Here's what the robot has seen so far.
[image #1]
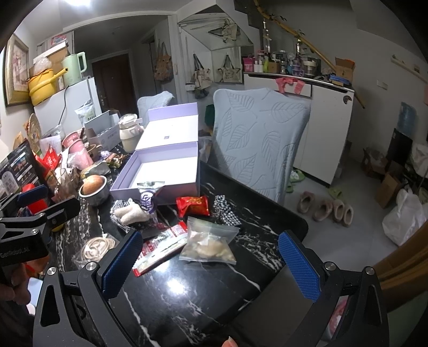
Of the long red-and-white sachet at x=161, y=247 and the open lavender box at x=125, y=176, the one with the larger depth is the open lavender box.
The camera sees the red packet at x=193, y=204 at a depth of thirteen inches.
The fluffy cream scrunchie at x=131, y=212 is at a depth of eleven inches.
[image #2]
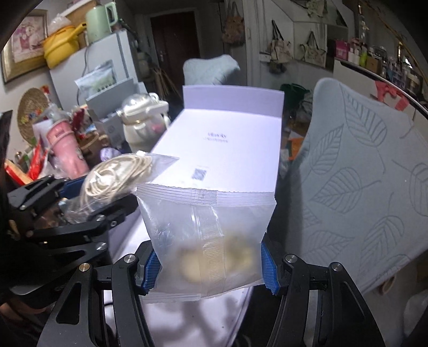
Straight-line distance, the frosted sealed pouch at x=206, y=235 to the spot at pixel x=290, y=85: seventy-eight inches.
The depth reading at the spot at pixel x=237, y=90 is twelve inches.
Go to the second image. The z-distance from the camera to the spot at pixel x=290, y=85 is fifty-seven inches.
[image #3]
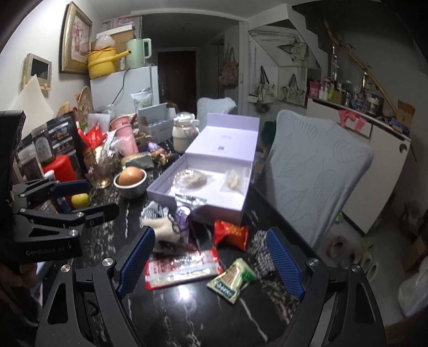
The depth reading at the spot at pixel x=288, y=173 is twenty-four inches.
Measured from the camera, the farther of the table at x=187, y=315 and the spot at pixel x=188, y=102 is the spot at pixel x=188, y=102.
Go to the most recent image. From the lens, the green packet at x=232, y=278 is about nine inches away.
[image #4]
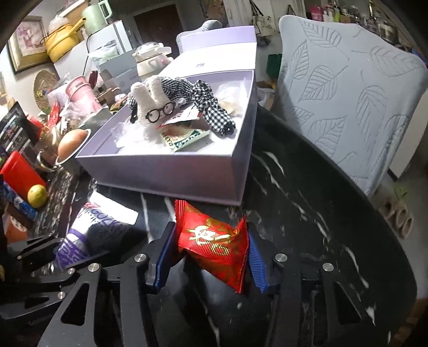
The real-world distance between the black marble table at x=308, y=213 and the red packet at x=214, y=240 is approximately three inches.
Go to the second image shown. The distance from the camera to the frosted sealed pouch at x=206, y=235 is three inches.
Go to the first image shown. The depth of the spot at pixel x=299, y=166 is sixty-one inches.
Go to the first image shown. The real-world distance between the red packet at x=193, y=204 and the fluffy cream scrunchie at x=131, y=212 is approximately five inches.
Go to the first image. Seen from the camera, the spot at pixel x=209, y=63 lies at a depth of seventy-seven inches.
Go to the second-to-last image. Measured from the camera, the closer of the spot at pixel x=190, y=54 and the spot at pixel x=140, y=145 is the spot at pixel x=140, y=145.
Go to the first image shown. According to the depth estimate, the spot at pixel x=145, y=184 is fourteen inches from the camera.
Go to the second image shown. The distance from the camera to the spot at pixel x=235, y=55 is sixty-four inches.
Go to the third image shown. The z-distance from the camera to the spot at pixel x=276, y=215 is fifteen inches.
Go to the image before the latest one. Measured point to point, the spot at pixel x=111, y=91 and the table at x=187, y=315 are fifty inches apart.
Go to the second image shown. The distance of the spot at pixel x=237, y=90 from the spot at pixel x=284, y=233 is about fifteen inches.
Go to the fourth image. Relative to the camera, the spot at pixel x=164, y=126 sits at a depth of nine inches.
